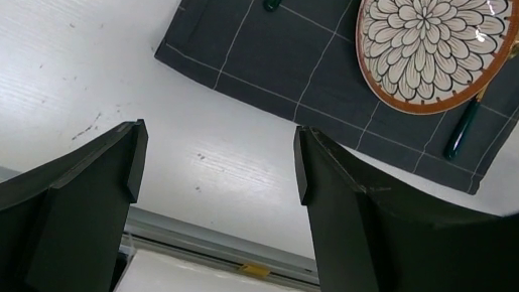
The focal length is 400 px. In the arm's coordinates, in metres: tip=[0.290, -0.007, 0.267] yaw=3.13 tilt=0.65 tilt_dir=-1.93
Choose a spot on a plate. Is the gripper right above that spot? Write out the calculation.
Plate: pixel (438, 22)
Where the gripper would land: (162, 38)
Gap right in the image: about 0.310 m
Gap up in the image: about 0.010 m
Image right, in the arm's axes = (cos(yaw), sin(yaw)) = (cos(3.13), sin(3.13)) = (-1.000, 0.012)
Image up, in the arm's axes = (-sin(yaw), cos(yaw)) = (-0.012, -1.000)
Move = gap right * image right + gap up * image up = 0.310 * (-1.000, 0.012) + 0.010 * (-0.012, -1.000) = (-0.310, -0.006) m
New position = tip + move = (0.290, -0.007) + (-0.310, -0.006) = (-0.020, -0.013) m
Length of the move = sqrt((-0.310)^2 + (-0.006)^2) = 0.310 m
Lined up (within 0.02 m)? 0.310 >= 0.02, so no
